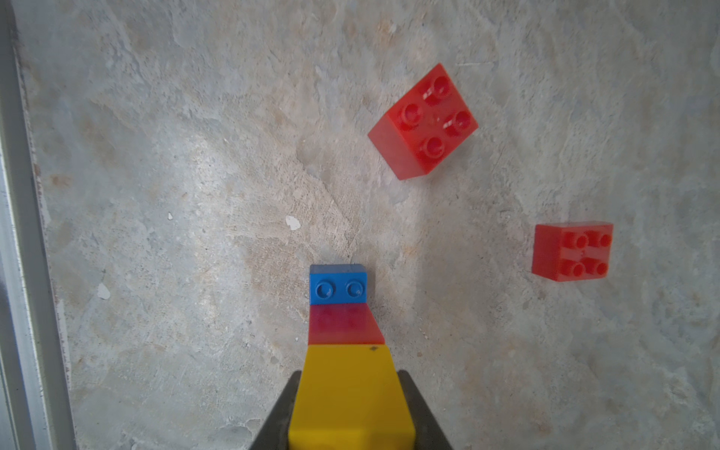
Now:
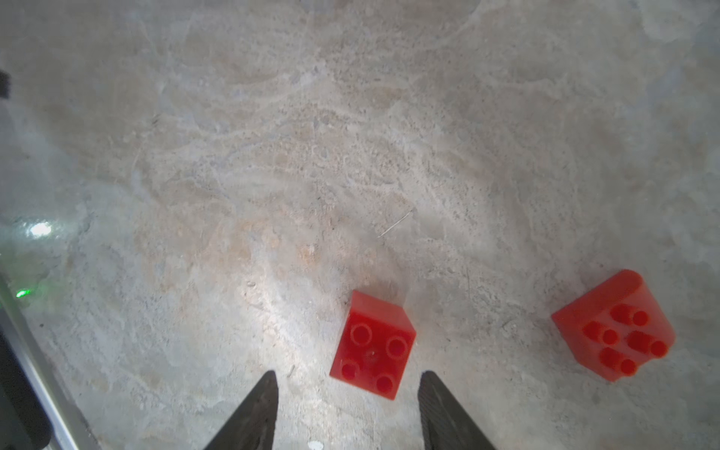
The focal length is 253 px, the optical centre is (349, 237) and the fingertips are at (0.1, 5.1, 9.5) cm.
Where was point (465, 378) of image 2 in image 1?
[451, 236]
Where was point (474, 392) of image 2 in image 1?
[451, 251]
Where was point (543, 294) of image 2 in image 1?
[541, 205]
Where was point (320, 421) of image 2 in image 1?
[310, 201]
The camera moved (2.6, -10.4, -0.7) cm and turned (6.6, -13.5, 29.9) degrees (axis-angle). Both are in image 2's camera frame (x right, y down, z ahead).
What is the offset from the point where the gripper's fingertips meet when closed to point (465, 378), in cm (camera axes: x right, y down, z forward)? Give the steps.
Match in image 1: (451, 236)
Lens distortion: small
Without the rotation = (451, 236) rotated by (-6.6, 13.5, -29.9) degrees = (516, 192)
Shift in y = 192 - 378 = -186 px
Pixels from centre = 192 - 237 = -45 px
Depth = (focal length × move down - pixels from centre × move ahead) / shift = (253 × (-10.4) - (-45) × (-0.7)) / (-186) = (-2631.2 - 31.5) / (-186) = -2662.7 / (-186) = 14.3 cm
Right of the camera ≈ 6.6 cm
Down from the camera ≈ 7.4 cm
From the fingertips = (right, down, depth) - fingertips = (6.6, 7.4, 14.3) - (0.1, 5.1, 9.5) = (6.5, 2.3, 4.8) cm
Would the fingertips close on that exact spot? no
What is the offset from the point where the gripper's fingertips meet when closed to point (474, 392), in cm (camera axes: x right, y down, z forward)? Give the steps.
Match in image 1: (451, 251)
Lens distortion: small
Without the rotation = (451, 251) rotated by (-6.6, 13.5, -29.9) degrees = (527, 206)
Shift in y = 206 - 392 = -186 px
Pixels from centre = 206 - 237 = -31 px
Depth = (focal length × move down - pixels from centre × move ahead) / shift = (253 × (-10.4) - (-31) × (-0.7)) / (-186) = (-2631.2 - 21.7) / (-186) = -2652.9 / (-186) = 14.3 cm
Right of the camera ≈ 7.0 cm
Down from the camera ≈ 8.2 cm
From the fingertips = (right, down, depth) - fingertips = (7.0, 8.2, 14.3) - (0.1, 5.1, 9.5) = (6.9, 3.1, 4.8) cm
Would the fingertips close on that exact spot? no
